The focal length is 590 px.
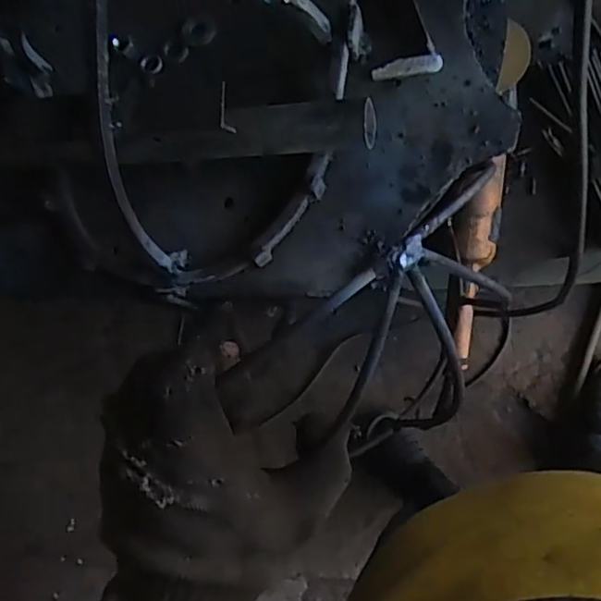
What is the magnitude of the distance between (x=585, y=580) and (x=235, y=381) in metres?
0.847

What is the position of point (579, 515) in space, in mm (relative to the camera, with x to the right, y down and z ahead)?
(122, 94, 259)

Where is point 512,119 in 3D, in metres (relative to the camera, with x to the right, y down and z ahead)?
(0.138, -0.117, 0.385)

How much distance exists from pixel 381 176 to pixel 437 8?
12.3 centimetres

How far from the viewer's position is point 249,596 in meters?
0.270

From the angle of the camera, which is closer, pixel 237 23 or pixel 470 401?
pixel 237 23

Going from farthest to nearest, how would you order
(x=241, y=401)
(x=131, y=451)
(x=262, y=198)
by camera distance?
1. (x=241, y=401)
2. (x=262, y=198)
3. (x=131, y=451)

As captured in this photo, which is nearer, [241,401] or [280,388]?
[241,401]

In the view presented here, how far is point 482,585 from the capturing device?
0.235 meters

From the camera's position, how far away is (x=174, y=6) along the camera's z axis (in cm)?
46.4

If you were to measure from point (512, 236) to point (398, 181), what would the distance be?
388 millimetres

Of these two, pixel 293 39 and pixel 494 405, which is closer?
pixel 293 39

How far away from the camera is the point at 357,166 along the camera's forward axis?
41.0 cm

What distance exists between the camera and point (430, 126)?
0.402 meters

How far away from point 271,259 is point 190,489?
20.7 centimetres

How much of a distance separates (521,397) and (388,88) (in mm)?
900

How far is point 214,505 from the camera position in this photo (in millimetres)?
250

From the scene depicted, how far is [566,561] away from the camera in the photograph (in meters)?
0.232

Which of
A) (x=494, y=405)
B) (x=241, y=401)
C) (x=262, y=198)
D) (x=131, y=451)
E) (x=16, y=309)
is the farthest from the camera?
(x=16, y=309)

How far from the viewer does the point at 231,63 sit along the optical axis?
44.5cm

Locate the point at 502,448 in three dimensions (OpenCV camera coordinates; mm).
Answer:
(393, 288, 1154)

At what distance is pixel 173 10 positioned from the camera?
46.4 centimetres

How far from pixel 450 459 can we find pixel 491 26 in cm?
92.9
